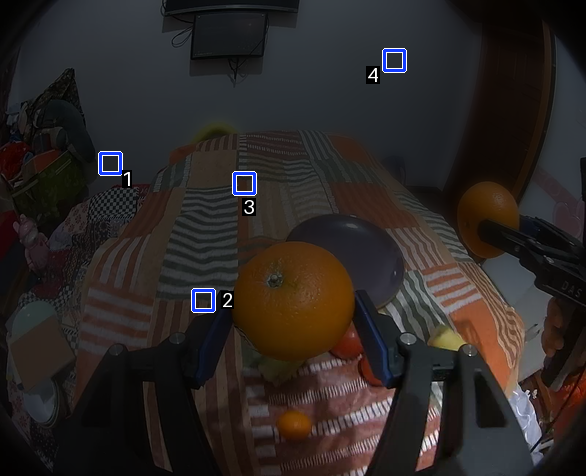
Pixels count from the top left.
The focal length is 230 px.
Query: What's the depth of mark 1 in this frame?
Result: about 105.0cm
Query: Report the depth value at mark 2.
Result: about 28.2cm
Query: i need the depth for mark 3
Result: about 49.3cm
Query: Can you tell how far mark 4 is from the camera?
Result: about 109.7cm
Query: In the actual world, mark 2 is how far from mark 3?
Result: about 29.5cm
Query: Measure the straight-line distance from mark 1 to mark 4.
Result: about 205.3cm
